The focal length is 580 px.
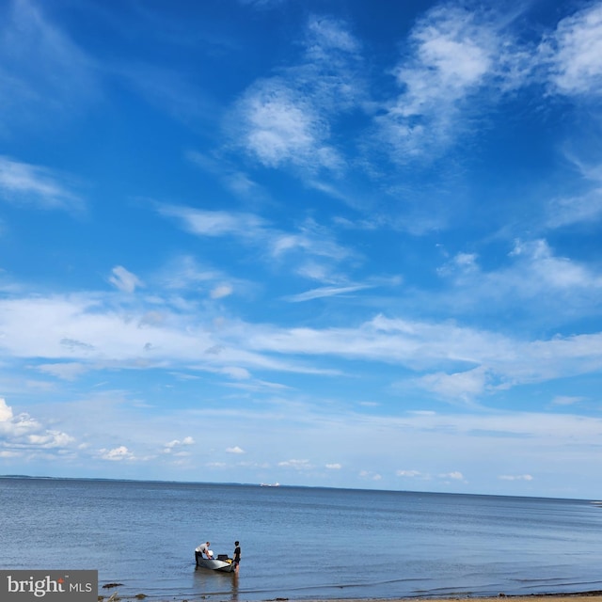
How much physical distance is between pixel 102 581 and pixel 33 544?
18.1 metres

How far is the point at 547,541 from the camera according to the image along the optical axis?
2756 inches

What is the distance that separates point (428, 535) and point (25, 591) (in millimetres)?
63553

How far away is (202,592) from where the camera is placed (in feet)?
103

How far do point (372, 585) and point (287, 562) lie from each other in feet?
32.1

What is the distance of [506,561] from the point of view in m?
47.9

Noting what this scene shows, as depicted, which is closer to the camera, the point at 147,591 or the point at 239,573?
the point at 147,591

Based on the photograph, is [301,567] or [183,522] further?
[183,522]

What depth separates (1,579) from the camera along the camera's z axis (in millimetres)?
14523

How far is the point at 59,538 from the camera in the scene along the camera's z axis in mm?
51750

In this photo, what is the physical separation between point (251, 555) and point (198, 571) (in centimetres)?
928

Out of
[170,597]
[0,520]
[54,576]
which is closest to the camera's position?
[54,576]

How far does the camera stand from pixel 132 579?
110 ft

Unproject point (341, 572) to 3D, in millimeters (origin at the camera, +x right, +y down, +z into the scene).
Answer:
(2757, 18288, 38781)

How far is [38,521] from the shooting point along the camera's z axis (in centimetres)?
6769

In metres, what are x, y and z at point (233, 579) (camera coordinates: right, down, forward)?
(-4.10, 17.02, 35.12)

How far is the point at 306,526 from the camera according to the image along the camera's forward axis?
250 ft

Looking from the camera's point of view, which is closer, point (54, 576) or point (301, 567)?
point (54, 576)

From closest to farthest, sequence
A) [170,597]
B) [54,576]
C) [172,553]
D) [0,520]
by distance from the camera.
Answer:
[54,576] → [170,597] → [172,553] → [0,520]

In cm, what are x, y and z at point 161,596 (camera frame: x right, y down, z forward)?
(-711, 1506, 2930)

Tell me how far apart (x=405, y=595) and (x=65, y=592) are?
74.6 ft

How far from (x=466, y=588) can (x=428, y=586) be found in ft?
7.26

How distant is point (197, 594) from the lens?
30406mm
